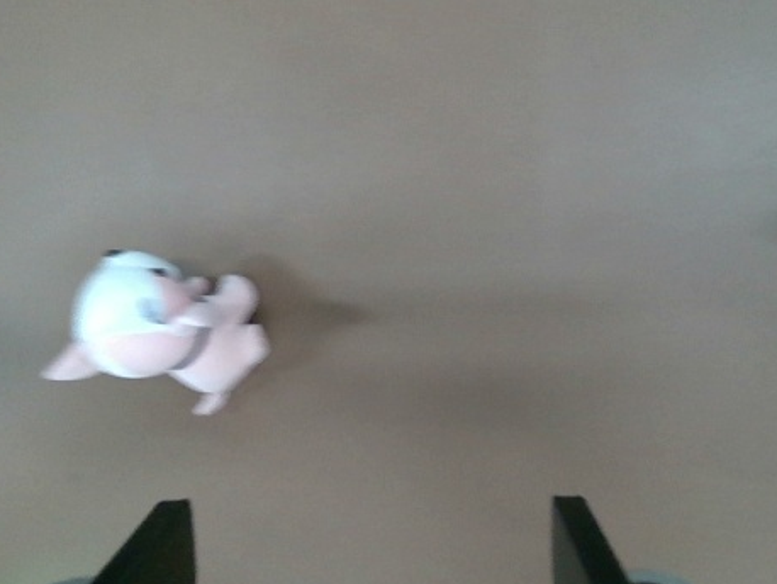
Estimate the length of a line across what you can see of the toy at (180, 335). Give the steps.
Actual size ~ 18.8 cm
Edge pixels: (73, 310), (265, 355)
Size in the image = sqrt((265 - 73)**2 + (355 - 310)**2) = 197 px
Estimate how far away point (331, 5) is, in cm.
63.0
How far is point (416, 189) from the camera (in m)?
0.620
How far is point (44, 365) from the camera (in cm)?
79.8
